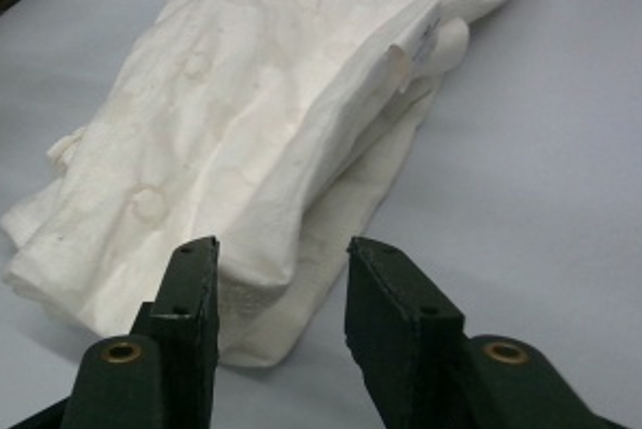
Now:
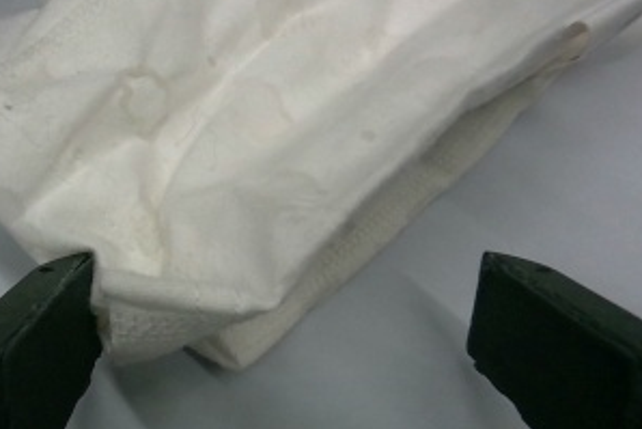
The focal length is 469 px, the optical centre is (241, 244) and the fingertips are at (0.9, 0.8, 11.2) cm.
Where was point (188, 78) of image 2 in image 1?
[174, 182]
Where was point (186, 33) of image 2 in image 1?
[163, 154]
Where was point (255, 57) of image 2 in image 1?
[216, 155]
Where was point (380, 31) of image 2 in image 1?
[296, 110]
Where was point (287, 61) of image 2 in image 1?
[238, 149]
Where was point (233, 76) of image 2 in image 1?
[206, 172]
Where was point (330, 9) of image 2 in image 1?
[256, 108]
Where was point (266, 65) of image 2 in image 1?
[225, 157]
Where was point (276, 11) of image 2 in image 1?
[220, 121]
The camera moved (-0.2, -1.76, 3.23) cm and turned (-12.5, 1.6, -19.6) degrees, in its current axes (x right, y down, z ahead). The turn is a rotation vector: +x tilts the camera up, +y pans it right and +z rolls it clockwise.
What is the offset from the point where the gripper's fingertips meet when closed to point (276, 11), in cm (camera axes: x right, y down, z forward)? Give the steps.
Match in image 1: (220, 121)
Lens distortion: small
Corrected for the turn = (220, 121) rotated by (12.5, -1.6, 19.6) degrees = (269, 3)
Parallax in y = 3 - 11 = -8 px, too small to triangulate
Estimated depth: about 11.4 cm
Right of the camera = (x - centre x) * depth / focal length = (276 - 241) * 11.4 / 469 = 0.9 cm
Down from the camera = (y - centre y) * depth / focal length = (11 - 244) * 11.4 / 469 = -5.7 cm
Offset = (right, down, depth) - fingertips = (0.9, -5.7, 11.4) - (0.9, 0.8, 11.2) = (0.0, -6.5, 0.2) cm
Is that point where the fingertips would close? no
